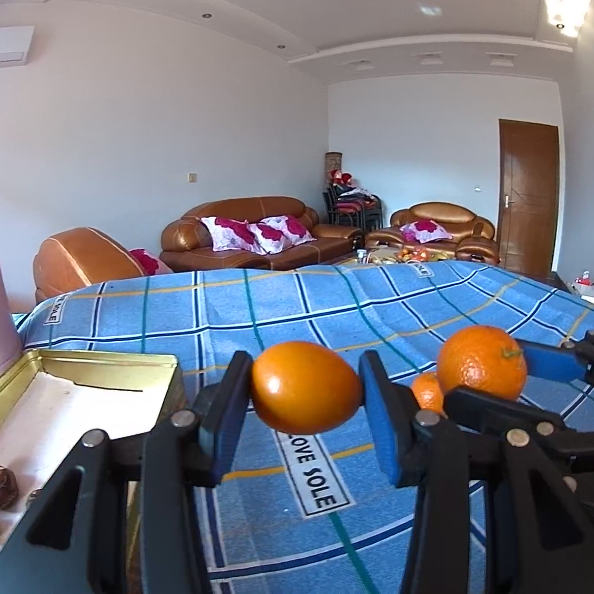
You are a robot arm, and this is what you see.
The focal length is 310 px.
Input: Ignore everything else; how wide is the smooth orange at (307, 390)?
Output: 1.5 inches
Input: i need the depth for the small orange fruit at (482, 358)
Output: 4.5 inches
